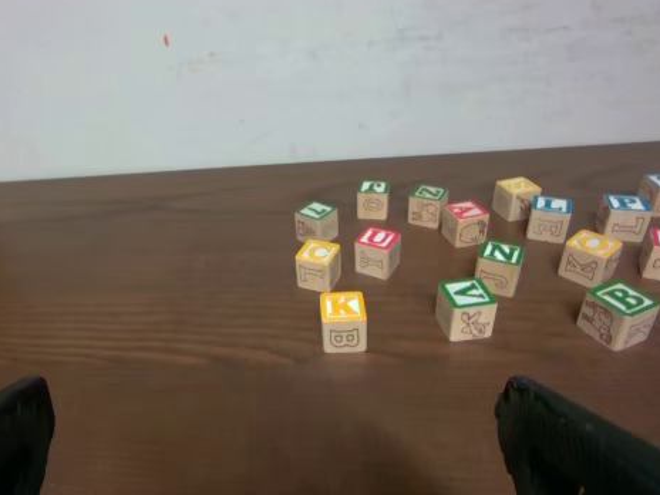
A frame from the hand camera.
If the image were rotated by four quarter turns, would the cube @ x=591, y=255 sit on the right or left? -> right
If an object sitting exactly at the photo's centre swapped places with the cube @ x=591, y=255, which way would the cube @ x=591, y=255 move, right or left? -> left
